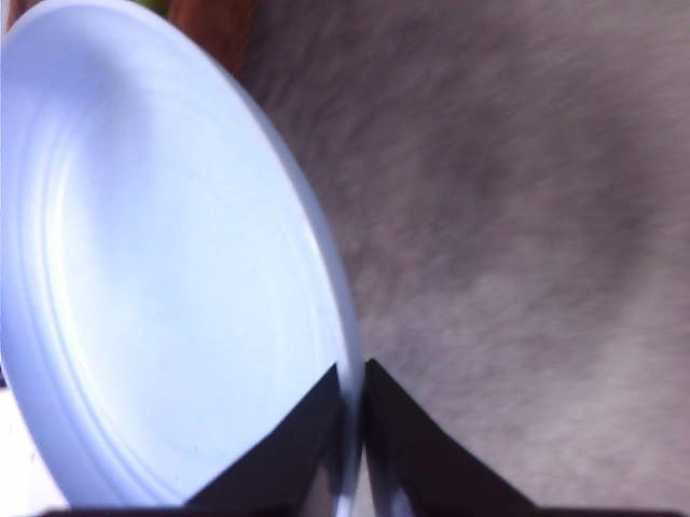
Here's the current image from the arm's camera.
Which is further off, the spot at pixel 672,340 or the spot at pixel 373,89?
the spot at pixel 373,89
Which is further off, the spot at pixel 195,165 or the spot at pixel 107,421?
the spot at pixel 107,421
Which is further off, the spot at pixel 445,364 or the spot at pixel 635,80?
the spot at pixel 445,364
In three-dimensional space, how far apart are the spot at pixel 445,364 and the spot at pixel 195,165? Report lengths in mm. Roughly is fine.
129 mm
What distance separates the spot at pixel 406,316 from the camera? Report lengths in mm. Roughly is fine.
220 mm
Between the spot at pixel 373,89 and the spot at pixel 672,340, how far is it? Report lengths in mm. Roughly is fine.
158 mm
how far is it the spot at pixel 107,421 to the spot at pixel 406,316
Report lengths in mm. Roughly is fine.
137 mm
